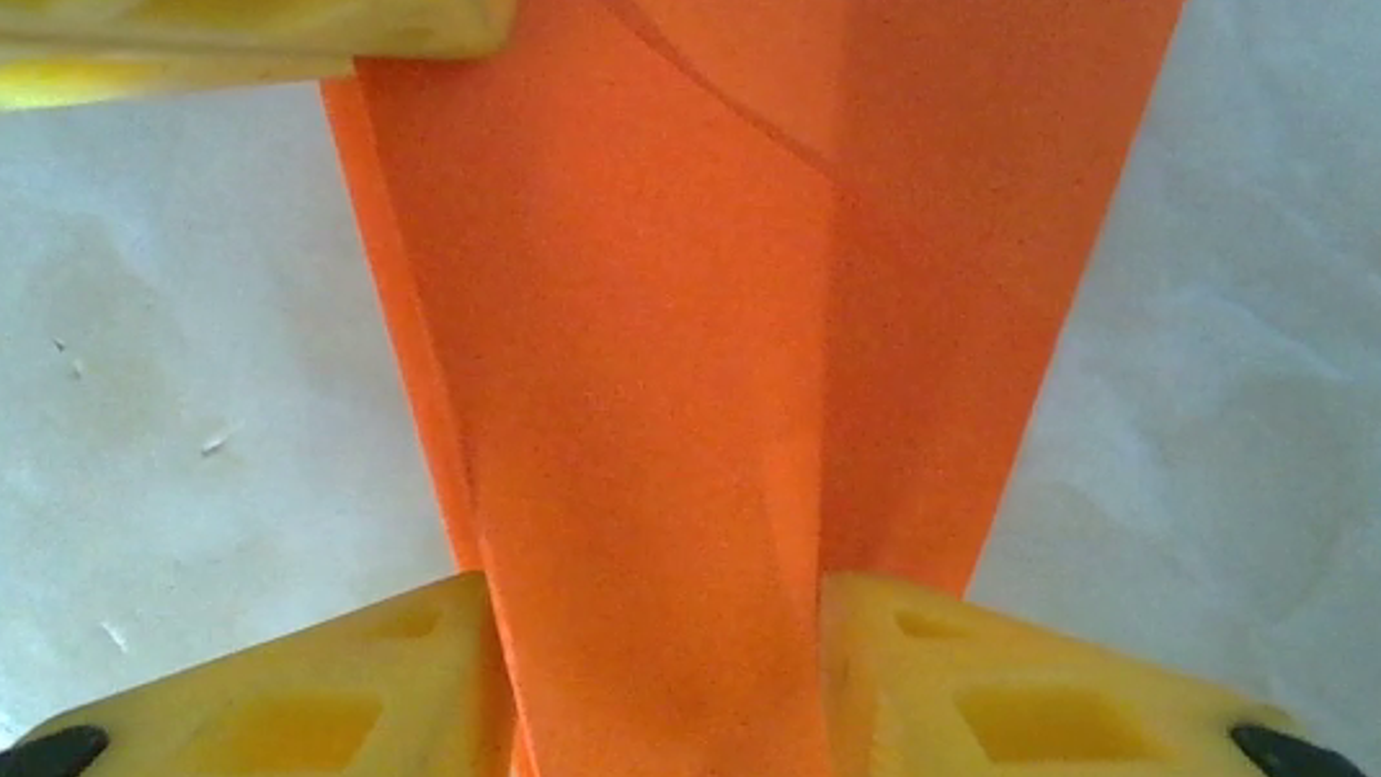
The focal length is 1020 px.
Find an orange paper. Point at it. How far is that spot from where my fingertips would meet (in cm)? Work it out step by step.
Where the fingertips would meet: pixel (673, 624), depth ≈ 9.3 cm
Orange paper: pixel (731, 249), depth ≈ 10.8 cm
Ahead = object depth − fingertip depth = 10.8 − 9.3 = 1.5 cm
Right of the fingertips ≈ 0.6 cm
Down from the fingertips ≈ -3.4 cm
Straight-line distance = √(ahead² + right² + down²) = √(1.5² + 0.6² + (-3.4)²) = 3.8 cm
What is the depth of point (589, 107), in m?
0.11
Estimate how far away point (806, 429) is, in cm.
10.6
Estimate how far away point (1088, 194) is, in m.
0.12
